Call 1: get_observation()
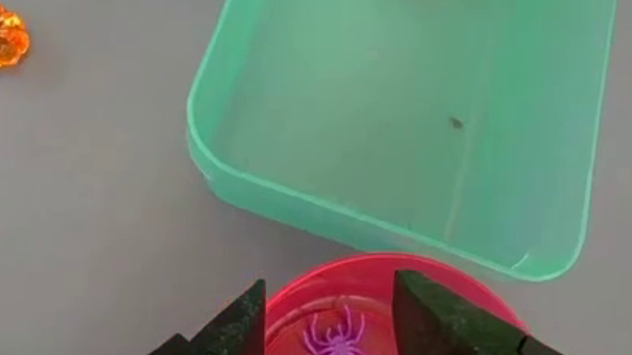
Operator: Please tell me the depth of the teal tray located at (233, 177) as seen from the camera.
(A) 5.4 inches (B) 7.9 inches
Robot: A
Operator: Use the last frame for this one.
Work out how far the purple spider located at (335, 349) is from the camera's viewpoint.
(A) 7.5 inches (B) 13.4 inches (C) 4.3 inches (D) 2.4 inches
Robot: A
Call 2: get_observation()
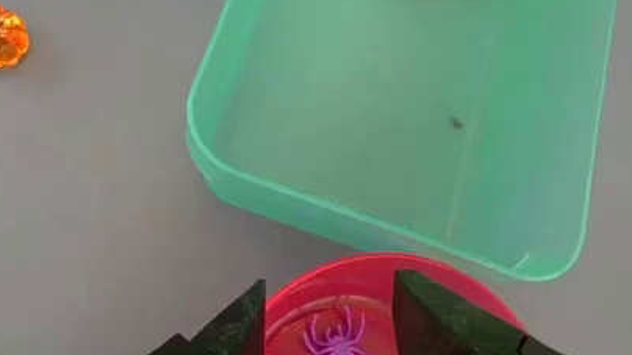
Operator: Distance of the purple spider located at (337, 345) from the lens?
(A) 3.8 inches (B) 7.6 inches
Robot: B
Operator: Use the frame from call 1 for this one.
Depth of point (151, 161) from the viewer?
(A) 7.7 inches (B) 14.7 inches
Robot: A
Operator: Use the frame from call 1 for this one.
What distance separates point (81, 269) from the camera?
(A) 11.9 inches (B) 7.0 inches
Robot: B
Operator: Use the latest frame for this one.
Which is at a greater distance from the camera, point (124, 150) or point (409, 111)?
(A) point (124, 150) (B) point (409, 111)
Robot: B
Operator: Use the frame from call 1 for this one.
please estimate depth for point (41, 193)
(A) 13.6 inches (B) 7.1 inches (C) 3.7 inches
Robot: B
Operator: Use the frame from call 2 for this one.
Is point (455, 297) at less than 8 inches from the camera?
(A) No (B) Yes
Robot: B
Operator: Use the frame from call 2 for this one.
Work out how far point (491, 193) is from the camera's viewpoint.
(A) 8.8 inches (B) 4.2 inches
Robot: A
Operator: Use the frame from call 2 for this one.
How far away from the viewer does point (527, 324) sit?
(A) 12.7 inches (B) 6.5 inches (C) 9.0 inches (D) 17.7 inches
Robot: C
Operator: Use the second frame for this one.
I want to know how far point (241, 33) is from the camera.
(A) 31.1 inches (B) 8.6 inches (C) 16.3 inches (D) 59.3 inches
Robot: B
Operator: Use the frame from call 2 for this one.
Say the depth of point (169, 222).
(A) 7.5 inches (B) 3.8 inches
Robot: A
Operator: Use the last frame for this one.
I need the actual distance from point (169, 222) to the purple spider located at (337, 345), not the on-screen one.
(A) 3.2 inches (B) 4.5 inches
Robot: A
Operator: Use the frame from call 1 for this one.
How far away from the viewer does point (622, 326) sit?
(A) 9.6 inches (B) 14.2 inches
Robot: A
